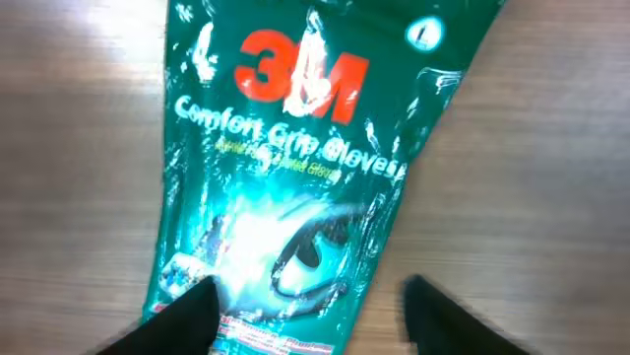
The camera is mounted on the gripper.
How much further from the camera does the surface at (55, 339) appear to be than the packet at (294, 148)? around 7.1cm
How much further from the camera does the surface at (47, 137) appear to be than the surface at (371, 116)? around 2.8cm
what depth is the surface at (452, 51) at around 14.5cm
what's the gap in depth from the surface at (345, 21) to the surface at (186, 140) around 2.2cm
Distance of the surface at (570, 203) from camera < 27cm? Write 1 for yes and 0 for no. 1
